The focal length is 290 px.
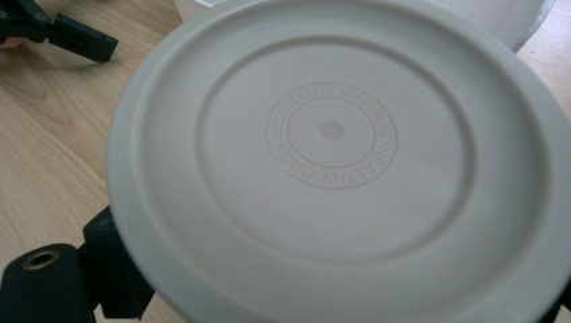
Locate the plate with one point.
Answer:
(337,155)

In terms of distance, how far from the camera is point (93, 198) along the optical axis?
0.176 m

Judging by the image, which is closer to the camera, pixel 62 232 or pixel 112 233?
pixel 112 233

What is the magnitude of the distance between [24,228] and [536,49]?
1.275ft

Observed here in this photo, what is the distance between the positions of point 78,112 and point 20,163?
4.8 centimetres

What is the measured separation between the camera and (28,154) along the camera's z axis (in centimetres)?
19.3

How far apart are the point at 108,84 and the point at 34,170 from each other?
0.080m

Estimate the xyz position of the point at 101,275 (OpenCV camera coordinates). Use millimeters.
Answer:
(-41, 26, 65)

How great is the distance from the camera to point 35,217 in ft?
0.558

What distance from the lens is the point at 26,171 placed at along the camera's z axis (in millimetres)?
186

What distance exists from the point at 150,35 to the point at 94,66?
0.053m

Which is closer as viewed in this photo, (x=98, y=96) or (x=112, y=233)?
(x=112, y=233)

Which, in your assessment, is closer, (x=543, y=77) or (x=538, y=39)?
(x=543, y=77)

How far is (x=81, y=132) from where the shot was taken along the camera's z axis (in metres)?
0.202

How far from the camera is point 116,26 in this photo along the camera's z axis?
263 mm

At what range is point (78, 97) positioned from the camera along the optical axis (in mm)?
219

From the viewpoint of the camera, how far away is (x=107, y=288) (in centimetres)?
6.6

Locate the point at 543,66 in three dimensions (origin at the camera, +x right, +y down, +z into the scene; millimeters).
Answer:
(204, -75, 230)
